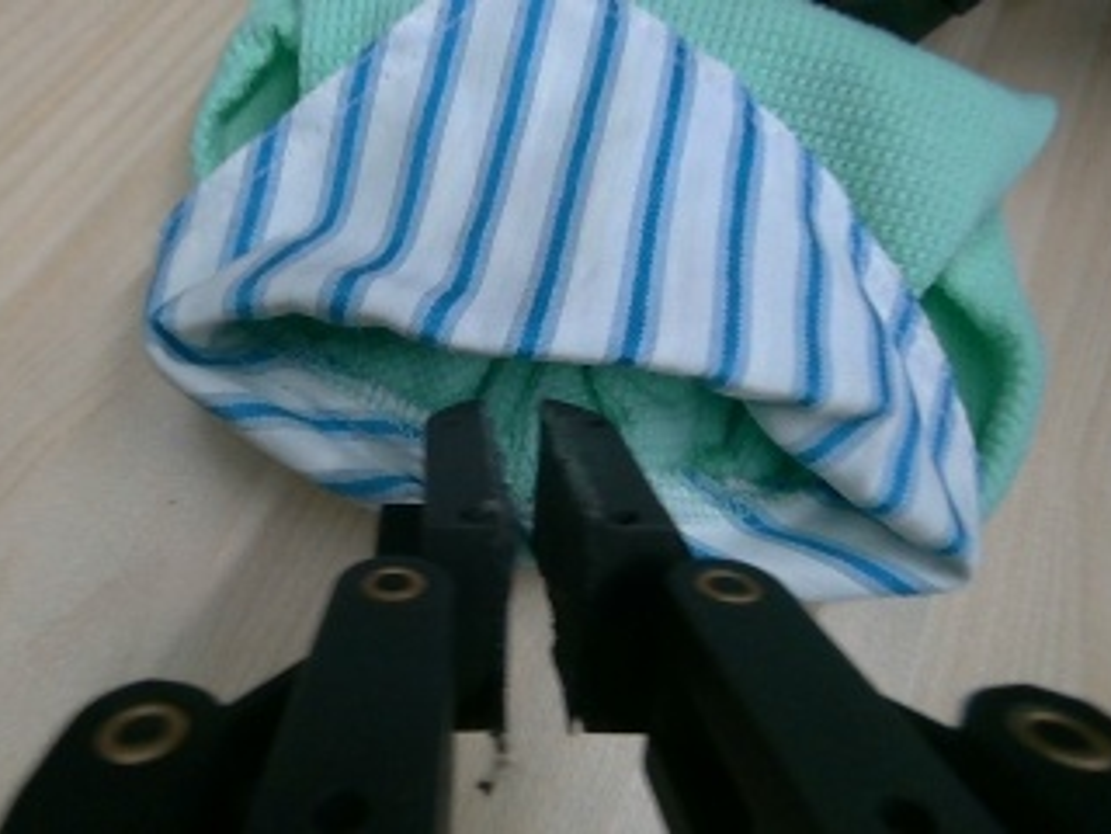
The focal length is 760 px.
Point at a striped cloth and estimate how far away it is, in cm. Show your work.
Pixel: (525, 213)
Edges: (198, 186), (937, 347)
Size in pixels = sqrt((937 - 198)^2 + (347 - 186)^2) = 756 px
Real size ≈ 11.7 cm
Distance = focal length * real size / size in pixels = 760 * 11.7 / 756 = 11.8 cm
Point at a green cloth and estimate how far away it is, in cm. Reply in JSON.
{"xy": [925, 137], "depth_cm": 12.8}
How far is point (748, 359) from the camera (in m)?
0.099
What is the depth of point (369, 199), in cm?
12.3
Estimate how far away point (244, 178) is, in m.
0.124
